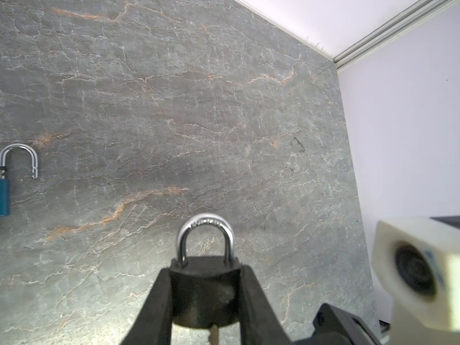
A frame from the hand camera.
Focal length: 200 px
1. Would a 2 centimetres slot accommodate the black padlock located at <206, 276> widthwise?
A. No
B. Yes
A
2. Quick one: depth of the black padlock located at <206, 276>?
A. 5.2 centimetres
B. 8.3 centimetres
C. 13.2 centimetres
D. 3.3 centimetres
B
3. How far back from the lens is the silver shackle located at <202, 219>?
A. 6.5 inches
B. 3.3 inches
B
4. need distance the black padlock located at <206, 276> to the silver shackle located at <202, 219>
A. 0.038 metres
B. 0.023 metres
B
